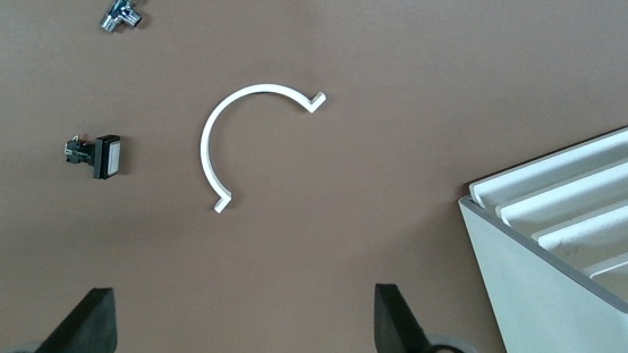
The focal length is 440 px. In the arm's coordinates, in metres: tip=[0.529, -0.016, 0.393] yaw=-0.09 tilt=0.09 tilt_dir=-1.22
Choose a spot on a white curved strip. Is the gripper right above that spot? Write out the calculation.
White curved strip: at (208, 137)
Spot straight below the gripper: (253, 123)
Error right in the image ≈ -0.056 m
Error up in the image ≈ -0.014 m
Image right, in the arm's axes = (cos(yaw), sin(yaw)) = (cos(-0.09), sin(-0.09)) = (0.996, -0.090)
Image up, in the arm's axes = (-sin(yaw), cos(yaw)) = (0.090, 0.996)
Move = error right × image right + error up × image up = -0.056 × (0.996, -0.090) + (-0.014) × (0.090, 0.996) = (-0.057, -0.009) m
Target = tip + move = (0.529, -0.016) + (-0.057, -0.009) = (0.472, -0.025) m
Distance to move = √((-0.057)² + (-0.009)²) = 0.058 m
Lined up (within 0.02 m)? 0.058 ≥ 0.02, so no
